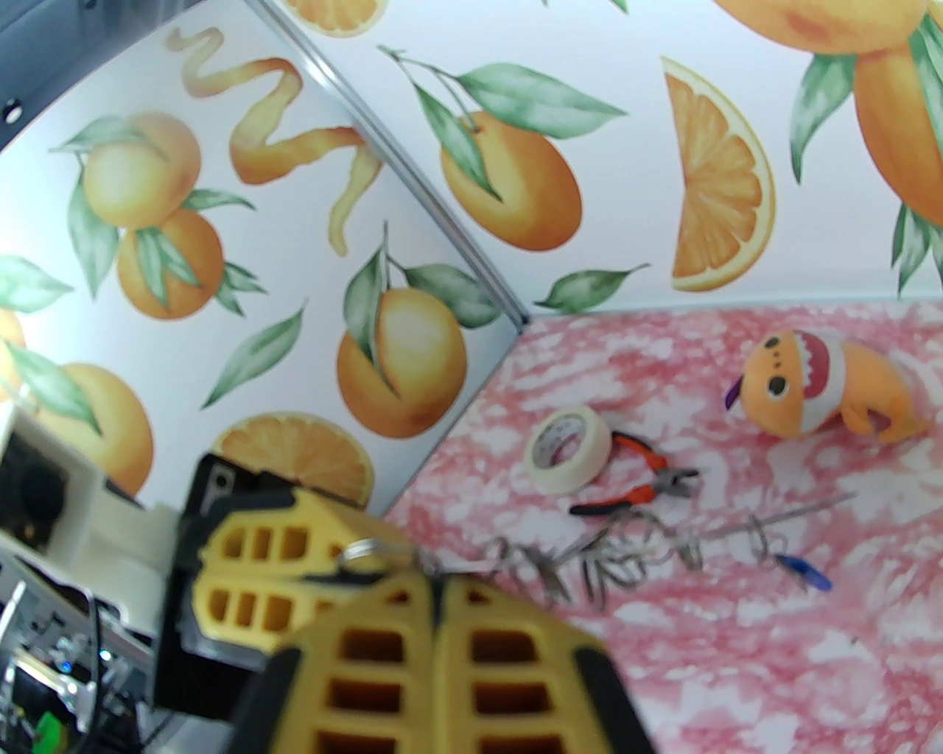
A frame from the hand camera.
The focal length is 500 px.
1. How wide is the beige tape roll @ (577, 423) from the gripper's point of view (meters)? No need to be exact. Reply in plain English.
The span of the beige tape roll @ (577, 423) from edge to edge is 0.11m.
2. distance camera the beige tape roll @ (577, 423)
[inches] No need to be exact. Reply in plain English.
From the viewpoint of this photo, the beige tape roll @ (577, 423) is 24in away.
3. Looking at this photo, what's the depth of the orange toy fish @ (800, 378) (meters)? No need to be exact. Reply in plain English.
The camera is separated from the orange toy fish @ (800, 378) by 0.36m.
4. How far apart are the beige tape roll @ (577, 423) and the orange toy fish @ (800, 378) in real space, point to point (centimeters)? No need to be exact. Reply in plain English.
Measured in 3D, the distance from the beige tape roll @ (577, 423) to the orange toy fish @ (800, 378) is 31cm.
